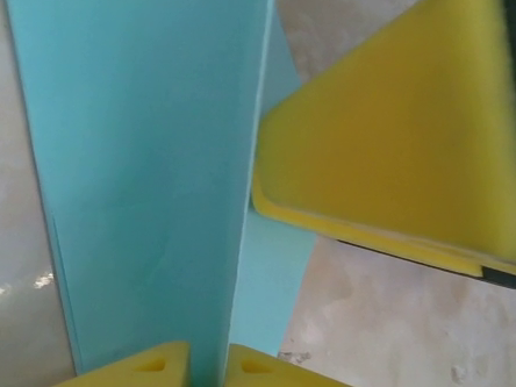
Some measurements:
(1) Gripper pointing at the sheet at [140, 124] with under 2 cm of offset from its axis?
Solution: No.
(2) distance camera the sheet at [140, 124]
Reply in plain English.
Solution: 11.4 cm.
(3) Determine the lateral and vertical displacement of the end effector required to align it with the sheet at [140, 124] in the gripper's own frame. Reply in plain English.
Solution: Move 1.7 cm left and 3.8 cm up.
